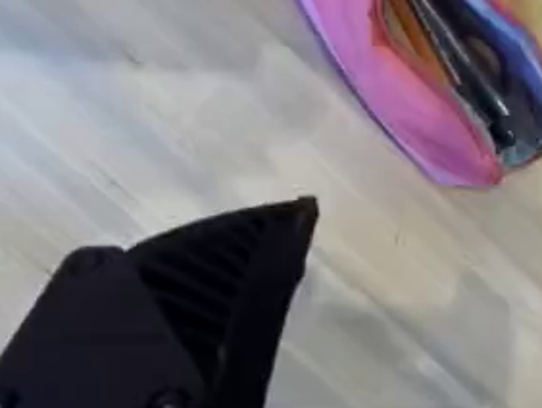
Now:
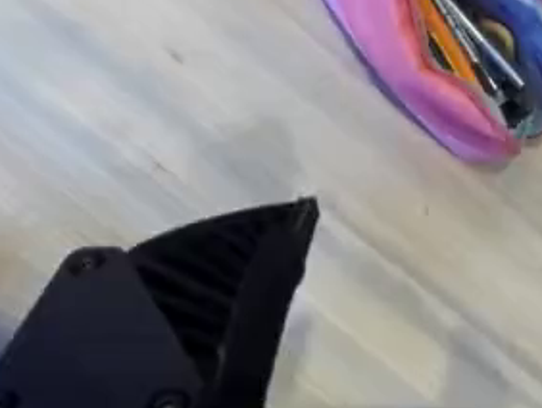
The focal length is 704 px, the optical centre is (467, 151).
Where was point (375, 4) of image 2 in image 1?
[351, 22]
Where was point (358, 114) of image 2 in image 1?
[331, 132]
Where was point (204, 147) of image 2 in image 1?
[163, 163]
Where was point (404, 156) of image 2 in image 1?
[377, 179]
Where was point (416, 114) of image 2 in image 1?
[392, 135]
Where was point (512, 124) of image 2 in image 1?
[497, 149]
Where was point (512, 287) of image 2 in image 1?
[482, 321]
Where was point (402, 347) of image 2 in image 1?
[362, 381]
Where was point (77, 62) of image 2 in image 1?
[29, 67]
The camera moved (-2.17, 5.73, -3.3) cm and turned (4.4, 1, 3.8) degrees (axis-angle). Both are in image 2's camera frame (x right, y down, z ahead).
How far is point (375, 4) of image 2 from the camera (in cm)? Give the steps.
Match in image 1: (351, 22)
Lens distortion: small
Without the rotation = (351, 22) rotated by (-4.4, -1, -3.8) degrees = (333, 85)
Disparity in y = 85 - 4 = 81 px
Pixels from centre = 85 - 151 = -66 px
Depth = (focal length × move down - pixels from centre × move ahead) / disparity = (704 × 5.73 - (-66) × (-3.3)) / 81 = (4033.92 - 217.8) / 81 = 3816.12 / 81 = 47.1 cm
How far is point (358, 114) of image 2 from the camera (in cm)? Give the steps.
Match in image 1: (331, 132)
Lens distortion: small
Without the rotation = (331, 132) rotated by (-4.4, -1, -3.8) degrees = (319, 196)
Disparity in y = 196 - 114 = 82 px
Pixels from centre = 196 - 151 = 45 px
Depth = (focal length × move down - pixels from centre × move ahead) / disparity = (704 × 5.73 - 45 × (-3.3)) / 82 = (4033.92 - (-148.5)) / 82 = 4182.42 / 82 = 51.0 cm
